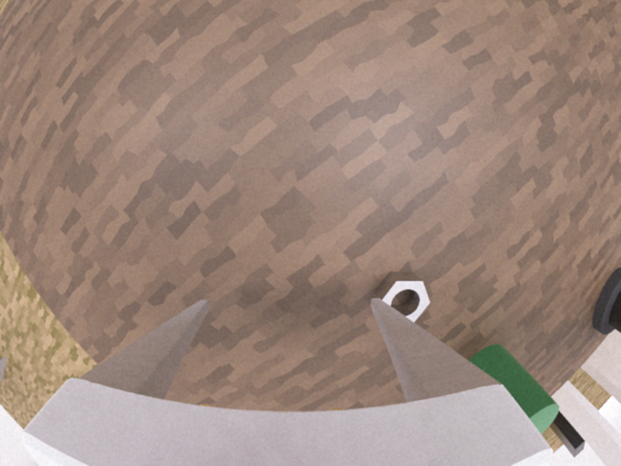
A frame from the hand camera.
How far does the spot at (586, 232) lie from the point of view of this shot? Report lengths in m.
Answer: 0.191 m.
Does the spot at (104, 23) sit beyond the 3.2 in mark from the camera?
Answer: Yes.
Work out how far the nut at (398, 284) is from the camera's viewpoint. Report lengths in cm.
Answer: 17.4 cm.
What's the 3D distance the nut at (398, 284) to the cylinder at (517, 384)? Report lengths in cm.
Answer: 13.8 cm.
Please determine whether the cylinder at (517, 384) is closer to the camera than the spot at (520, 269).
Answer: Yes.
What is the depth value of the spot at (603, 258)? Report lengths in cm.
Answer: 20.1 cm.
